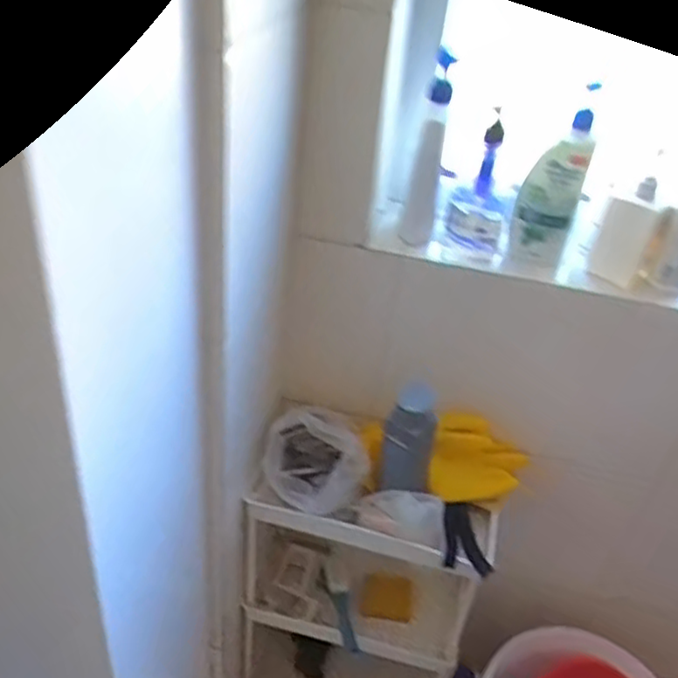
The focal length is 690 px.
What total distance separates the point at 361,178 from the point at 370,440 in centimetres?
41.1

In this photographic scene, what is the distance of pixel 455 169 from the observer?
3.213 ft

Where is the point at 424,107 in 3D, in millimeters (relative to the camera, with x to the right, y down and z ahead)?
(112, -303, 911)

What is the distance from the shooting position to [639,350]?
1.047 m

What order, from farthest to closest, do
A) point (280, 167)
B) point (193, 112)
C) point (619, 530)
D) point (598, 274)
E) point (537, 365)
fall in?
point (619, 530) → point (537, 365) → point (598, 274) → point (280, 167) → point (193, 112)

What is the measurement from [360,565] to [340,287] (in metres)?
0.566

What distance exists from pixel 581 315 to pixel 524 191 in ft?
0.705

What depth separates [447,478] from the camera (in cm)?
103.9

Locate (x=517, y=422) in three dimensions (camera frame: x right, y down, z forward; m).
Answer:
(0.321, 0.150, 1.249)

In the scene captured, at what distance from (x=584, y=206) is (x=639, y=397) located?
1.105 feet

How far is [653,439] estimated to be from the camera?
1.180 metres

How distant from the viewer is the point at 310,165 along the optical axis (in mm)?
914

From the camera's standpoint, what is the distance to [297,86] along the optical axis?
856 mm

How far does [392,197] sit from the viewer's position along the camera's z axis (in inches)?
41.68

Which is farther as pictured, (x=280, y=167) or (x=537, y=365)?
(x=537, y=365)

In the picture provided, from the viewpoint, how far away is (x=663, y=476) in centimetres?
121.3

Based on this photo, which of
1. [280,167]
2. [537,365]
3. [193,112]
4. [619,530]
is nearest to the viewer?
[193,112]

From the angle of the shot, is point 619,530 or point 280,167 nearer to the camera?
point 280,167

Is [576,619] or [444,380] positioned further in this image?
[576,619]

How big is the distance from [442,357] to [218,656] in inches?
23.62

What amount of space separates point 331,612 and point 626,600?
60.3 centimetres

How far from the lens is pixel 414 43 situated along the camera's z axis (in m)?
0.894

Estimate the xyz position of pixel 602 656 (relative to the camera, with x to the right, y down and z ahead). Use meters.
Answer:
(0.438, 0.528, 1.154)
